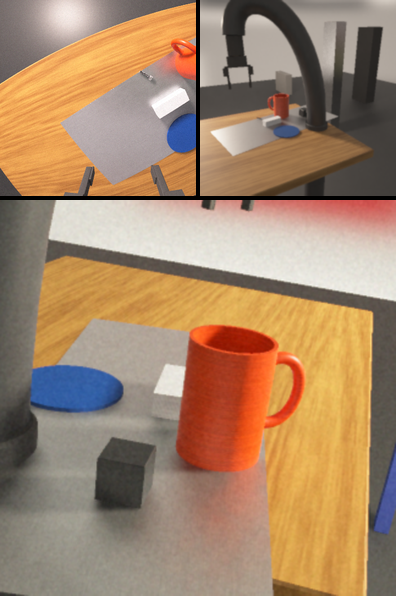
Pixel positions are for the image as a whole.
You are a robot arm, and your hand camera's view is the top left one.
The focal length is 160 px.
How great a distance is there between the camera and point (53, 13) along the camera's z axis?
3.504 ft

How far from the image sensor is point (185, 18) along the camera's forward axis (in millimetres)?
267

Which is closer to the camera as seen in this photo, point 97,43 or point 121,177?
point 97,43

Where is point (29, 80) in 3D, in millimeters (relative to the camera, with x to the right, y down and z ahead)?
(-149, -38, 322)

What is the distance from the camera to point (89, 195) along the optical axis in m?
0.38

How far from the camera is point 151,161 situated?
1.123 feet

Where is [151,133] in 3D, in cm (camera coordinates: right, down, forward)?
(11.6, 7.7, 32.6)

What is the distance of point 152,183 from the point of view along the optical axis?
0.36m

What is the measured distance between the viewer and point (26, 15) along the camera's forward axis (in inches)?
42.55

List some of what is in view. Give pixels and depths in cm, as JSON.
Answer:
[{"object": "block", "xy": [170, 103], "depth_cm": 28.6}, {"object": "coaster", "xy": [185, 133], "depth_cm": 31.7}, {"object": "bolt", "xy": [146, 75], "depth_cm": 29.5}]

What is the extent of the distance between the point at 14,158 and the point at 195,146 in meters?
0.47

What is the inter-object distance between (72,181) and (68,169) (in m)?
0.04

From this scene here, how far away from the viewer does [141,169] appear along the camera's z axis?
0.35 meters

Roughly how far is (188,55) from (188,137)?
193 millimetres

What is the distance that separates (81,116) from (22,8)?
48.19 inches

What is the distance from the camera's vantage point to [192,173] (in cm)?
34.7
